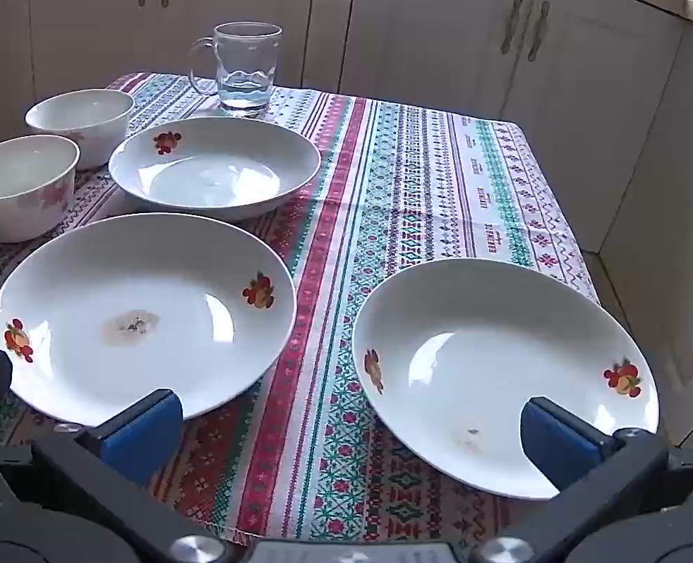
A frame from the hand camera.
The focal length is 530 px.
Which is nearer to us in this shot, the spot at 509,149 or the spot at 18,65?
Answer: the spot at 509,149
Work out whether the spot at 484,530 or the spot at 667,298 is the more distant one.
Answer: the spot at 667,298
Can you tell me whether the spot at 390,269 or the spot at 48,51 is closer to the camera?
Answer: the spot at 390,269
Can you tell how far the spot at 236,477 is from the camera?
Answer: approximately 23.2 cm
